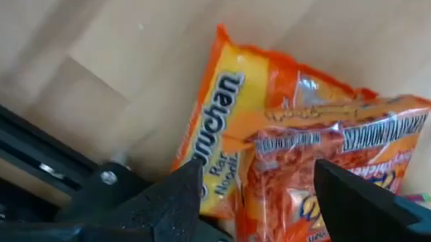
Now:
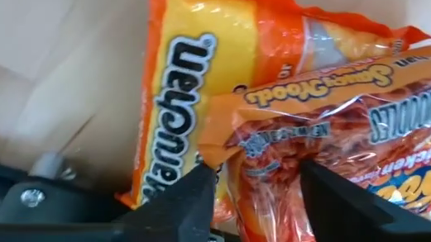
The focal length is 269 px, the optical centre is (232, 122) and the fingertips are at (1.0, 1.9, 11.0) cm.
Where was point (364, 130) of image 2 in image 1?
[340, 142]
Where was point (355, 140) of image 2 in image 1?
[334, 148]
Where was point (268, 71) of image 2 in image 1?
[274, 100]
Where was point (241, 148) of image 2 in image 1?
[255, 144]
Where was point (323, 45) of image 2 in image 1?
[308, 90]
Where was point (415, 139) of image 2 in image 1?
[369, 155]
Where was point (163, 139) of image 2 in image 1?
[202, 135]
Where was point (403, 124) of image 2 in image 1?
[362, 141]
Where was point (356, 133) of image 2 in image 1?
[335, 143]
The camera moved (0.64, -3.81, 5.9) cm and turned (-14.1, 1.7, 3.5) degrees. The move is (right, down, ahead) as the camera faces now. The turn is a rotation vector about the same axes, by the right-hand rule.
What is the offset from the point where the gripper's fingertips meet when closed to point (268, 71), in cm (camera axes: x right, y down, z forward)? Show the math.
Match in image 1: (274, 100)
Lens distortion: small
With the camera's turn undone = (274, 100) rotated by (14.1, -1.7, -3.5) degrees = (264, 28)
Disparity in y = 28 - 71 = -43 px
Pixels from centre = 28 - 122 = -94 px
Depth = (focal length · move down - pixels from centre · move ahead) / disparity = (269 · (-3.81) - (-94) · 5.9) / (-43) = (-1024.89 - (-554.6)) / (-43) = -470.29 / (-43) = 10.9 cm
Right of the camera = (x - centre x) · depth / focal length = (268 - 232) · 10.9 / 269 = 1.5 cm
Down from the camera = (y - centre y) · depth / focal length = (71 - 122) · 10.9 / 269 = -2.1 cm
From the fingertips = (right, down, depth) - fingertips = (1.5, -2.1, 10.9) - (1.0, 1.9, 11.0) = (0.5, -4.0, -0.1) cm
If I closed now, would that point be between the fingertips? no
